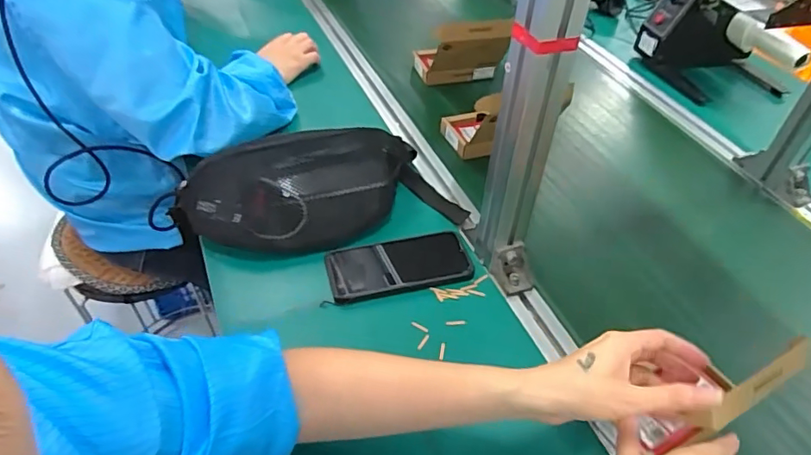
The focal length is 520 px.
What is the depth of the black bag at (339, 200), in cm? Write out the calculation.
Edge pixels: (177, 198), (468, 219)
Actual size ≈ 35.6 cm
Apparent size = sqrt((468 - 177)^2 + (219 - 198)^2) = 292 px
Depth = focal length * actual size / apparent size = 520 * 35.6 / 292 = 63.4 cm
